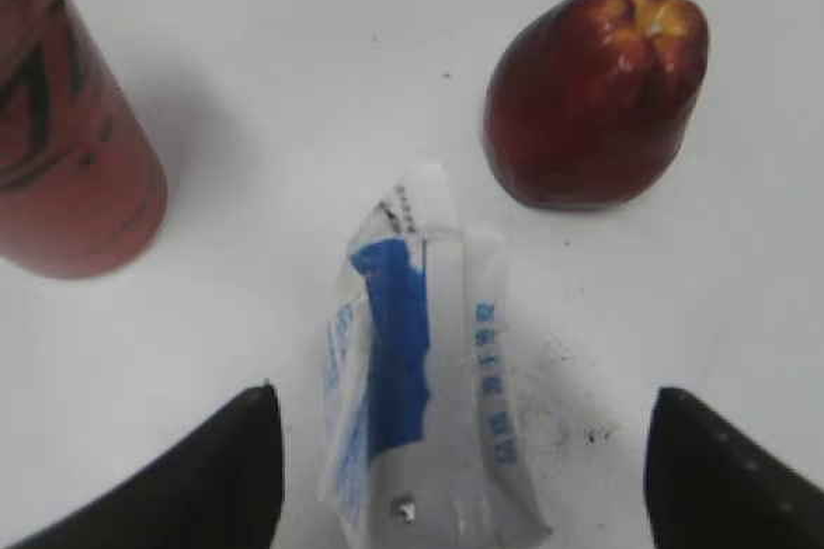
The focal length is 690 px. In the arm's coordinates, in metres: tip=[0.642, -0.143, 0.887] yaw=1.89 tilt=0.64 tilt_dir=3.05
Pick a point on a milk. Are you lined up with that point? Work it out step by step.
Milk: pixel (423, 419)
Going straight down, the gripper lands at: (454, 441)
Offset right in the image: about -0.006 m
Offset up in the image: about 0.004 m
Image right, in the arm's axes = (cos(yaw), sin(yaw)) = (cos(1.89), sin(1.89)) = (-0.314, 0.949)
Image up, in the arm's axes = (-sin(yaw), cos(yaw)) = (-0.949, -0.314)
Move = offset right * image right + offset up * image up = -0.006 * (-0.314, 0.949) + 0.004 * (-0.949, -0.314) = (-0.002, -0.007) m
Goal = tip + move = (0.642, -0.143) + (-0.002, -0.007) = (0.640, -0.150) m
Length of the move = sqrt((-0.002)^2 + (-0.007)^2) = 0.007 m
Lined up (within 0.02 m)? 0.007 < 0.02, so yes
